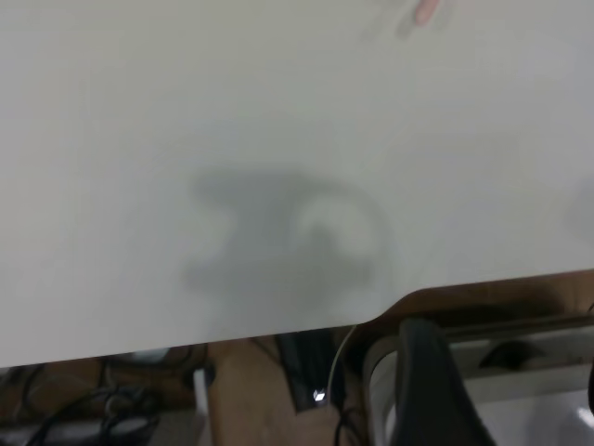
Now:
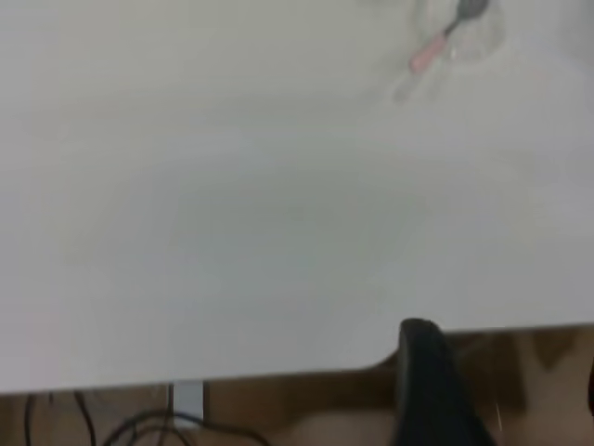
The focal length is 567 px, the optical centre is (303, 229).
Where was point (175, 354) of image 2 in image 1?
[197, 324]
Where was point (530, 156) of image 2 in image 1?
[531, 105]
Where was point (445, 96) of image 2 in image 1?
[446, 37]
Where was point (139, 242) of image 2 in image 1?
[146, 224]
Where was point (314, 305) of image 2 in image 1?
[316, 272]
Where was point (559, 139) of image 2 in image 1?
[563, 83]
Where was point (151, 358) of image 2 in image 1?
[176, 328]
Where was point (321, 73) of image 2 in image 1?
[311, 16]
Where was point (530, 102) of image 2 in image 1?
[537, 39]
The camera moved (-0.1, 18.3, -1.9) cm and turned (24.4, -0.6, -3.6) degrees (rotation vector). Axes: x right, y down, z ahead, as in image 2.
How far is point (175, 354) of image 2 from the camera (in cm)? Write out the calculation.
In image 1: (197, 324)
Lens distortion: small
With the camera's turn undone = (197, 324) rotated by (-24.4, 0.6, 3.6) degrees = (169, 601)
Disparity in y = 601 − 354 = 247 px
Pixels from centre = 601 − 229 = 372 px
Depth = (focal length × move down − pixels from centre × move ahead) ÷ disparity = (567 × 18.3 − 372 × (-1.9)) ÷ 247 = (10376.1 − (-706.8)) ÷ 247 = 11082.9 ÷ 247 = 44.9 cm
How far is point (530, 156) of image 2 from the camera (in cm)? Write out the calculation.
In image 1: (531, 105)
Lens distortion: small
With the camera's turn undone = (531, 105) rotated by (-24.4, 0.6, 3.6) degrees = (539, 365)
Disparity in y = 365 − 156 = 209 px
Pixels from centre = 365 − 229 = 136 px
Depth = (focal length × move down − pixels from centre × move ahead) ÷ disparity = (567 × 18.3 − 136 × (-1.9)) ÷ 209 = (10376.1 − (-258.4)) ÷ 209 = 10634.5 ÷ 209 = 50.9 cm
